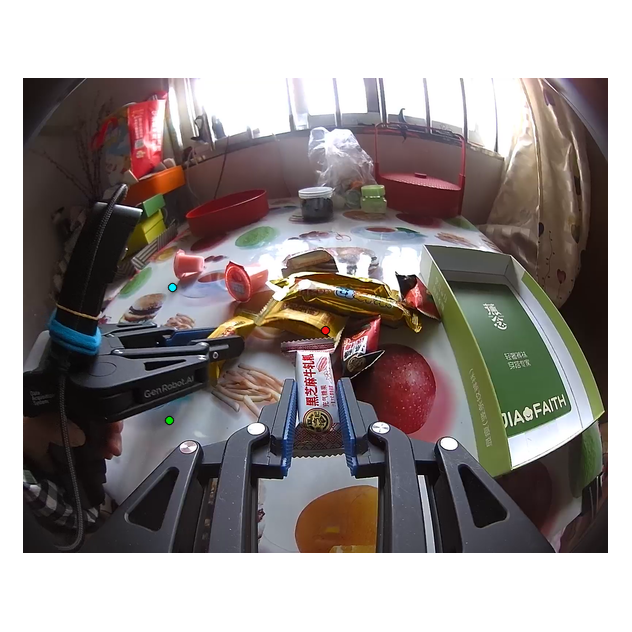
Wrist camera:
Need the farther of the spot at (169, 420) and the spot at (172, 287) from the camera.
the spot at (172, 287)
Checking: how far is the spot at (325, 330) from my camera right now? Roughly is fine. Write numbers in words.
seven inches
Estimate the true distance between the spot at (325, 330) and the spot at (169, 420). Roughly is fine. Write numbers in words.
six inches
